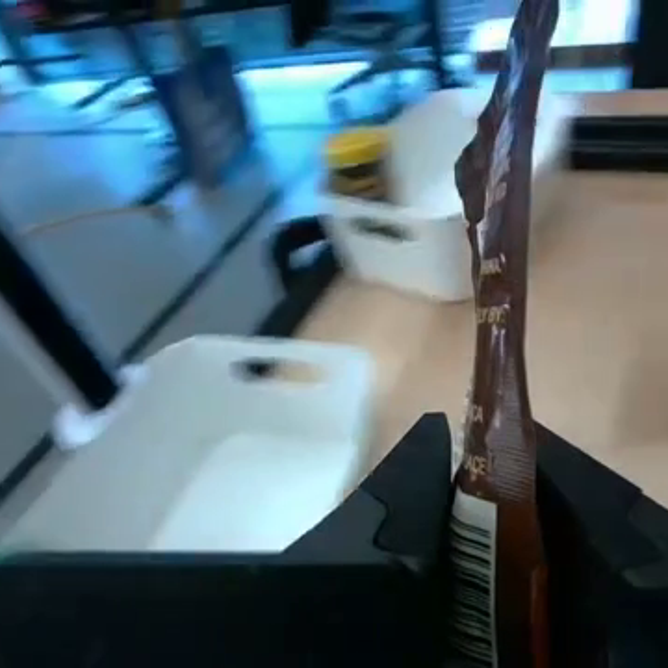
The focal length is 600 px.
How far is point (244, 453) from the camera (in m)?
0.379
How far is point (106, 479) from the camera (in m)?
0.312
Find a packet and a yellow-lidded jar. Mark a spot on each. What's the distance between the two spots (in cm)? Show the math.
Packet: pixel (496, 537), depth ≈ 7.4 cm
Yellow-lidded jar: pixel (355, 149), depth ≈ 42.7 cm
Gap in the image plane ≈ 16.7 cm
Depth gap = 42.7 - 7.4 = 35.3 cm
Straight-line distance = √(gap in the image plane² + depth gap²) = √(16.7² + 35.3²) = 39.1 cm
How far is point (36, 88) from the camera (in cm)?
374.6
